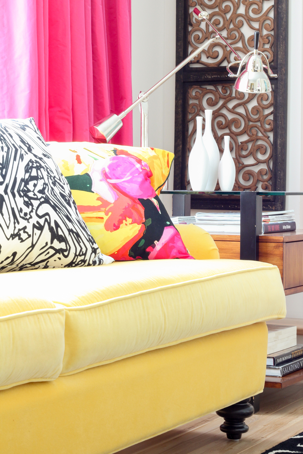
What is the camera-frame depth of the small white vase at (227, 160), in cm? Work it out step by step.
Edge pixels: (226, 135), (226, 191)
True size across the line of sight: about 24.7 cm
Size in the image = 191 - 135 = 56 px
Focal length: about 1170 px
Depth = focal length * true size / size in the image = 1170 * 24.7 / 56 = 516.1 cm
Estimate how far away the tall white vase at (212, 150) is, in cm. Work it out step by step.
Edge pixels: (209, 109), (213, 190)
True size across the line of sight: about 36.2 cm
Size in the image = sqrt((213 - 209)^2 + (190 - 109)^2) = 81 px
Depth = focal length * true size / size in the image = 1170 * 36.2 / 81 = 522.9 cm
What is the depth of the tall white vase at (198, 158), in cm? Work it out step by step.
Edge pixels: (198, 116), (198, 191)
True size across the line of sight: about 32.9 cm
Size in the image = 191 - 116 = 75 px
Depth = focal length * true size / size in the image = 1170 * 32.9 / 75 = 513.2 cm
